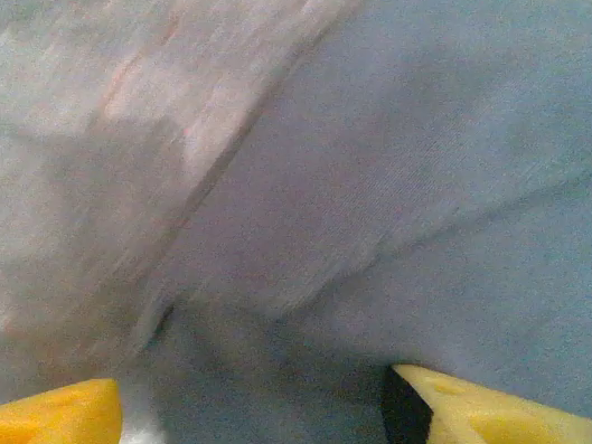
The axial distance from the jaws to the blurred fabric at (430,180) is 0.033 m.
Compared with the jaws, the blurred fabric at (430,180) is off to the right.
